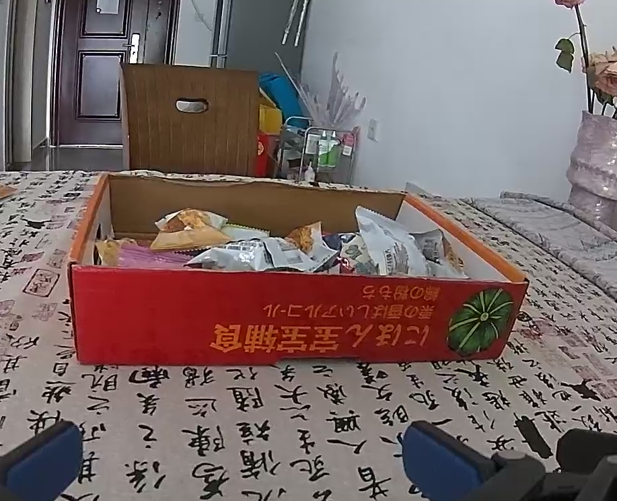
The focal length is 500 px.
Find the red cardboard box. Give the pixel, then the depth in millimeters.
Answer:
(288, 319), 318 millimeters

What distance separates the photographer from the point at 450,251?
0.409 m

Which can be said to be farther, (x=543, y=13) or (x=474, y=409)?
(x=543, y=13)

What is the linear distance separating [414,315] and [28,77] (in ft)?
13.520

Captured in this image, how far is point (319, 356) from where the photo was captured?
0.339 m

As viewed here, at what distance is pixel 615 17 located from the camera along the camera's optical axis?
2.959 ft

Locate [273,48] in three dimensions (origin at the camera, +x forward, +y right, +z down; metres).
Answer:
(3.104, -0.197, -1.328)

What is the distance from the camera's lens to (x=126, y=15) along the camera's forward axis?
4.220 meters

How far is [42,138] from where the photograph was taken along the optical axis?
4086 millimetres

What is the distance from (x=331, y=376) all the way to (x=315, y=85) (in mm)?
2831

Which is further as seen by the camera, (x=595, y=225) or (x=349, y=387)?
(x=595, y=225)

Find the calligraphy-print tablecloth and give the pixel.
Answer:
(181, 413)

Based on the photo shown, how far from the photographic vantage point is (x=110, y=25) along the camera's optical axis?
4.214 meters

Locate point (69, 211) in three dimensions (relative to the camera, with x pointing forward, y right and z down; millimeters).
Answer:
(558, -285, -52)

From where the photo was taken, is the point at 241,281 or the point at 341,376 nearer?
the point at 241,281

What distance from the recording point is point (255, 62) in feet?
10.193

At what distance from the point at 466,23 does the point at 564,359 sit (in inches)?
55.44

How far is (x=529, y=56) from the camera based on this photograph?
1223mm

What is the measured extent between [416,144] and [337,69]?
99.9 centimetres
